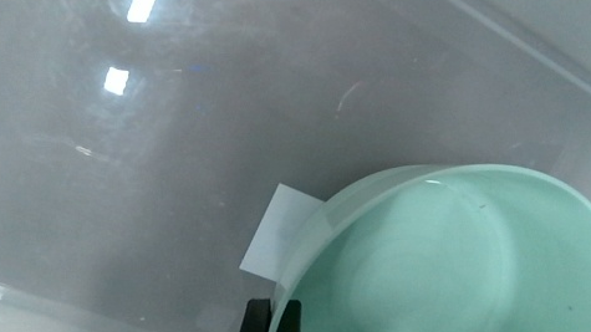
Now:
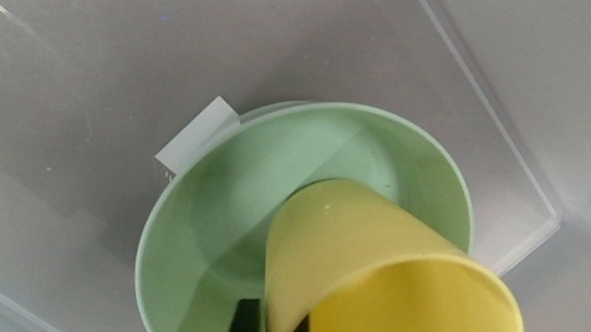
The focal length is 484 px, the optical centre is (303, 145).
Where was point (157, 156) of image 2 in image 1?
[242, 266]
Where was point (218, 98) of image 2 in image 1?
[280, 186]
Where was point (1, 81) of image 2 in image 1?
[69, 252]
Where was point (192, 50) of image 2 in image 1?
[236, 148]
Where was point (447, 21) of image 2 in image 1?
[489, 7]
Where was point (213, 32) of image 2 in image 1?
[250, 122]
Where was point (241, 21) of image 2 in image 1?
[274, 99]
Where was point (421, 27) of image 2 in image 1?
[463, 26]
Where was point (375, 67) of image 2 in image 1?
[430, 88]
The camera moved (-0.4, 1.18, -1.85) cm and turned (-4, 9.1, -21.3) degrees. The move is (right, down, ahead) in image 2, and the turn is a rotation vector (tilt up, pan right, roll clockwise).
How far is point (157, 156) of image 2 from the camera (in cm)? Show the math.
Same point in image 1: (242, 266)
Lens distortion: small
Without the rotation = (242, 266) rotated by (4, -9.1, 21.3) degrees = (129, 190)
Parallax in y = 190 - 156 = 34 px
Pixels from centre = 190 - 145 = 45 px
Depth = (focal length * move down - pixels from centre * move ahead) / parallax = (484 * 1.18 - 45 * (-1.85)) / 34 = (571.12 - (-83.25)) / 34 = 654.37 / 34 = 19.2 cm
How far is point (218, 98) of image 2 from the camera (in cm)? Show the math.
Same point in image 1: (280, 186)
Lens distortion: small
Without the rotation = (280, 186) rotated by (4, -9.1, 21.3) degrees = (196, 128)
Parallax in y = 128 - 98 = 30 px
Pixels from centre = 128 - 145 = -17 px
Depth = (focal length * move down - pixels from centre * move ahead) / parallax = (484 * 1.18 - (-17) * (-1.85)) / 30 = (571.12 - 31.45) / 30 = 539.67 / 30 = 18.0 cm
